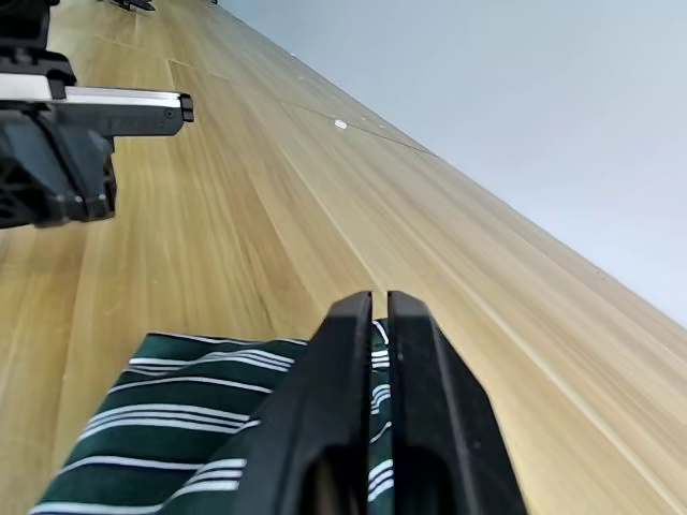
(1) Point (563, 96) is how far from the striped cloth at (183, 429)? (in cm) Format: JSON
Solution: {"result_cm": 76.5}
(2) Okay, the striped cloth at (183, 429) versus point (547, 323): which one's closer to the camera? Format: JSON
Solution: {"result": "striped cloth at (183, 429)"}
(3) how far away is point (203, 315) from point (555, 116)
(in cm) Format: JSON
Solution: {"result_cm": 70.6}
(4) Relative to the camera, is point (93, 351) farther off than point (555, 116)? Format: JSON
Solution: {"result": false}
(5) I wonder if point (203, 315) is further away from the camera than point (237, 380). Format: JSON
Solution: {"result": true}
(6) Tell me how far into the scene point (230, 304) sits, measured from the camera. (in cm) Format: JSON
Solution: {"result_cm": 22.4}
